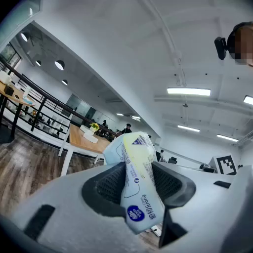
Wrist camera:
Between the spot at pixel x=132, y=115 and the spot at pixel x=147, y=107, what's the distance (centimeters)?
About 299 cm
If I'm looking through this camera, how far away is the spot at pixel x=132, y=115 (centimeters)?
About 642 cm
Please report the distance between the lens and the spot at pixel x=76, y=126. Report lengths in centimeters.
About 149 cm
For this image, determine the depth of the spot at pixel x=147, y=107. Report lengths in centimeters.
About 346 cm
